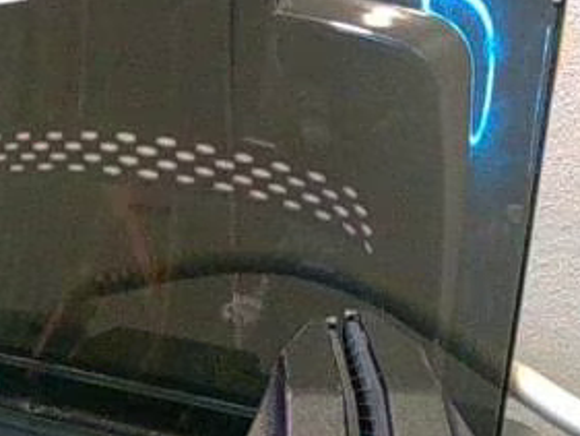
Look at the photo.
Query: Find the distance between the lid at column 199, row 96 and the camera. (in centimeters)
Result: about 44.5 cm
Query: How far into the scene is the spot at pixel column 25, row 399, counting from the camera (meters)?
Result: about 0.493 m
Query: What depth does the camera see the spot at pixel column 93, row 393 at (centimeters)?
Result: about 48.3 cm
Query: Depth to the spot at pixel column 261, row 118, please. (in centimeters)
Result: about 43.8 cm
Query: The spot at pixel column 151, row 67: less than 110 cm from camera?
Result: yes
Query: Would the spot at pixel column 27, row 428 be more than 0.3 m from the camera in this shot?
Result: yes
